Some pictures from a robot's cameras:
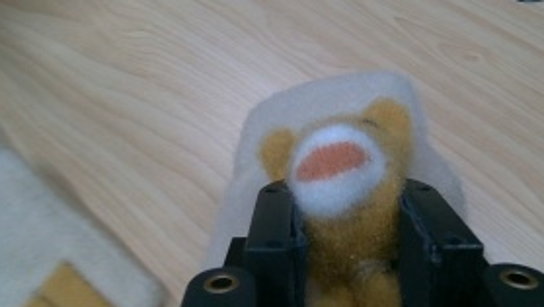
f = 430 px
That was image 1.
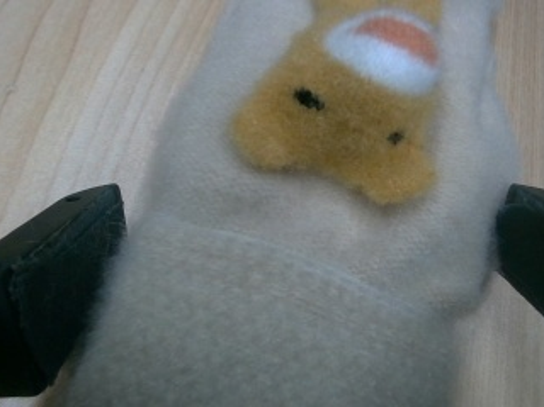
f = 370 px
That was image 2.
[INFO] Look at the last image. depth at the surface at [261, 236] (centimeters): 6.1
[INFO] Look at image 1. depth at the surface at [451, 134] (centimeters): 25.0
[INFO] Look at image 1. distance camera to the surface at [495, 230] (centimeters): 21.5
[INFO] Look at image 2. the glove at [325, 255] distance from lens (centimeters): 6.1
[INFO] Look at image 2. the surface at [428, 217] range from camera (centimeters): 6.7
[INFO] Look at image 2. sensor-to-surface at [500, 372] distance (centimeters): 10.2
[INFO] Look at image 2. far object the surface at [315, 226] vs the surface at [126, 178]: surface at [126, 178]
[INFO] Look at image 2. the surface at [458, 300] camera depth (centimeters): 6.9
